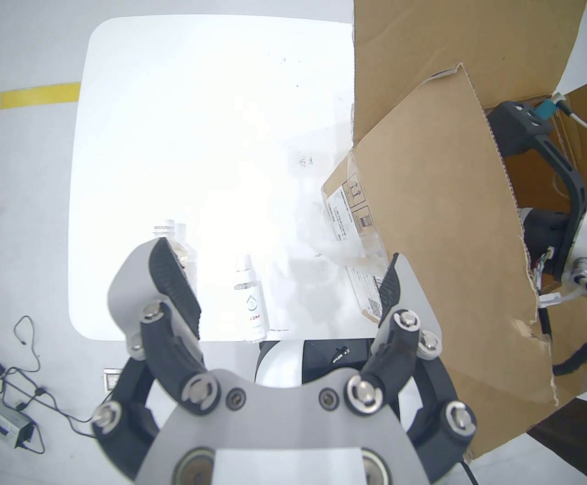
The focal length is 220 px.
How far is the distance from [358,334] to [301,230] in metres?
0.215

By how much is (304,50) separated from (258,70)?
0.311 ft

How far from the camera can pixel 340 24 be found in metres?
0.395

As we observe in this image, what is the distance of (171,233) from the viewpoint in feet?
1.111

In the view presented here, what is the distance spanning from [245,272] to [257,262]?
41 millimetres

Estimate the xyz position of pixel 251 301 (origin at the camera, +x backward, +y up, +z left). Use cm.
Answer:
(-33.8, -8.7, 5.1)

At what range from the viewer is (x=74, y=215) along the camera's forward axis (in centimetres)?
36.0

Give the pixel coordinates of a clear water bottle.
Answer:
(181, 239)

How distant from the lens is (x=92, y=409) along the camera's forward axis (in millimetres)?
872

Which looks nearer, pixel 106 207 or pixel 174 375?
pixel 174 375

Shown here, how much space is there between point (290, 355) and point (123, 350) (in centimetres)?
74.0

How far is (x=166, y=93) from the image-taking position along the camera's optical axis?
1.224 feet

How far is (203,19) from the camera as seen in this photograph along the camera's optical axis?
0.379m

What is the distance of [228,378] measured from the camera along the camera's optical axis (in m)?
0.062

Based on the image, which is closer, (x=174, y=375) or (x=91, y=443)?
(x=174, y=375)

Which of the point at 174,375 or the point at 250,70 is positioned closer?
the point at 174,375

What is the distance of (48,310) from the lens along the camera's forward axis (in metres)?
0.877

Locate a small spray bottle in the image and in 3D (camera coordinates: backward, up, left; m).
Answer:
(251, 299), at (-0.338, -0.084, 0.052)

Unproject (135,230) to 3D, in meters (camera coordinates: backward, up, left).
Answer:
(-0.366, 0.025, 0.256)
